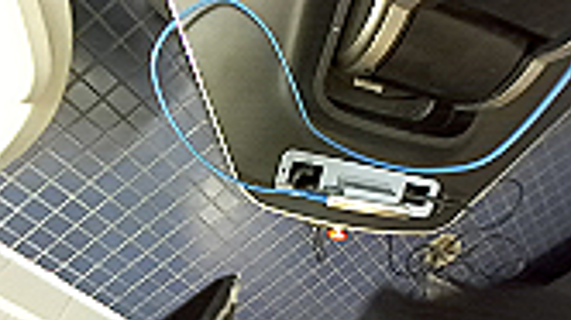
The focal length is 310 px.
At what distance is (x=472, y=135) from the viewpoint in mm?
412

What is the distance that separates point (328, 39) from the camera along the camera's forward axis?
0.310 meters

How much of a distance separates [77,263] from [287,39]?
2.455ft

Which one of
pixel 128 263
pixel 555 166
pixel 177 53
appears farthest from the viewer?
pixel 555 166

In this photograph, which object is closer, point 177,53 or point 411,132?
point 411,132

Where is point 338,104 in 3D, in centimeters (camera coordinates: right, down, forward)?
(6.8, -7.0, 39.5)

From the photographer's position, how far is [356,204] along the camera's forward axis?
36.5 cm

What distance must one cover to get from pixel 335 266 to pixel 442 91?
70.8 centimetres

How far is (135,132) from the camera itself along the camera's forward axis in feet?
2.151

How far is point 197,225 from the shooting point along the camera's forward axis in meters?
0.762

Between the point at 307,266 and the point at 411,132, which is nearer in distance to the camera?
the point at 411,132

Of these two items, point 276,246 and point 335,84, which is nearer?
point 335,84

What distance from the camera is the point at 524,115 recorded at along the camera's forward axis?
424mm

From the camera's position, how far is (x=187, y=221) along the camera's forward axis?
75.3 centimetres

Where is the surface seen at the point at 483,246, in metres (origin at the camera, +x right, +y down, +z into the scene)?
(0.654, 0.285, 1.014)

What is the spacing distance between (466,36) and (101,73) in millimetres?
620

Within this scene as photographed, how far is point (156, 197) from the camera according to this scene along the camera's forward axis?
0.714m

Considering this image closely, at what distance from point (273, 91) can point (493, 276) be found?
114.3cm

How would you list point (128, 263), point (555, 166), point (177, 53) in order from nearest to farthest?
point (177, 53) → point (128, 263) → point (555, 166)

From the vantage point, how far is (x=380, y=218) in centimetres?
40.7

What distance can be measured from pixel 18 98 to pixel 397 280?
1021mm

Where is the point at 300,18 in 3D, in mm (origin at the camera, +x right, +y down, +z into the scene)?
(16, -149, 331)

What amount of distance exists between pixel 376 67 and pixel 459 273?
998mm
